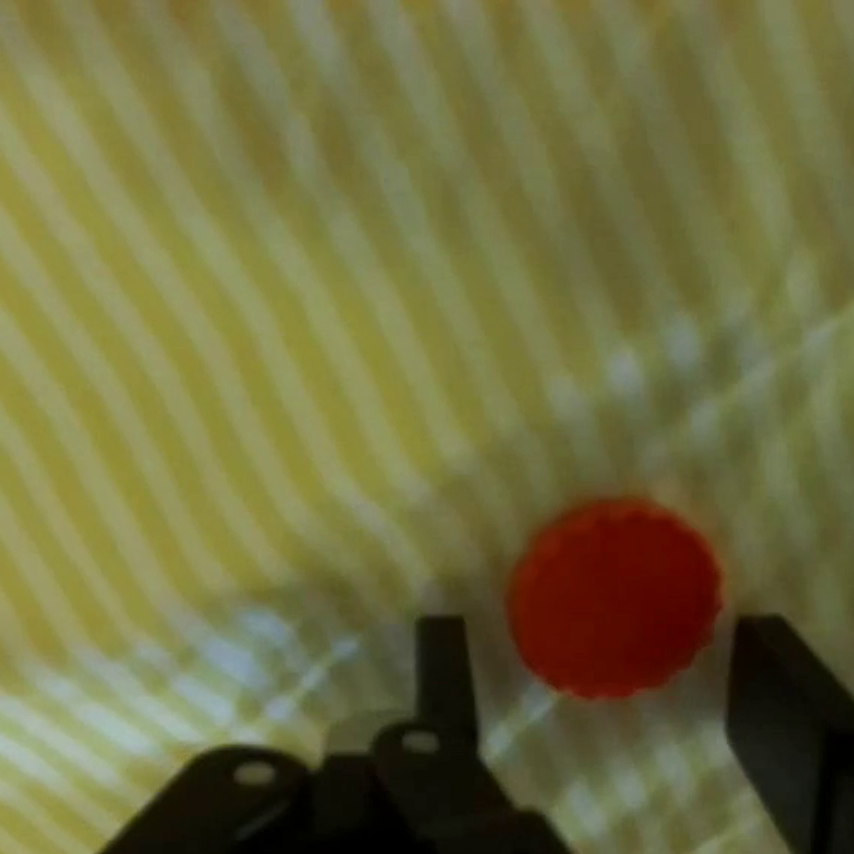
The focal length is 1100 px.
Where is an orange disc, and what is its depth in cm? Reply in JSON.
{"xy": [619, 575], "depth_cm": 16.0}
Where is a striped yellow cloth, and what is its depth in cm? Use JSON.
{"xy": [59, 347], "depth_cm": 14.6}
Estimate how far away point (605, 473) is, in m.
0.154
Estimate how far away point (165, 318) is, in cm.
14.4
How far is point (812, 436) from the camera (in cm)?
15.3
